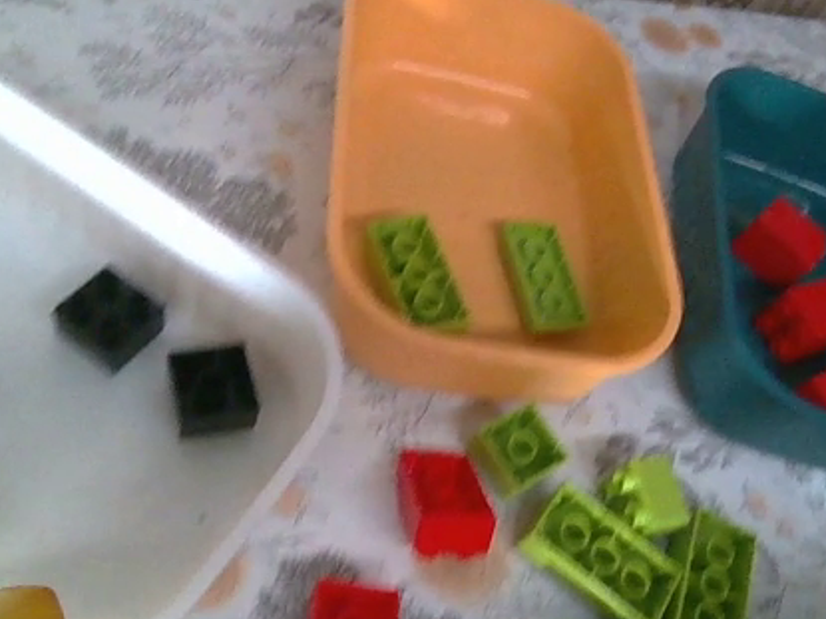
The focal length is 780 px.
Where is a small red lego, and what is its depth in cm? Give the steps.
Position in the image: (444, 508)
Edge pixels: (399, 503), (488, 503)
Apparent size = 488 − 399 = 89 px
True size ≈ 3.7 cm
Depth = focal length × true size ÷ apparent size = 780 × 3.7 ÷ 89 = 32.4 cm
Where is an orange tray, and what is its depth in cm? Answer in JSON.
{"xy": [490, 106], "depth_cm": 47.7}
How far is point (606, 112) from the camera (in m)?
0.442
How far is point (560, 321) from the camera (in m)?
0.398
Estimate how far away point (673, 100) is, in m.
0.545
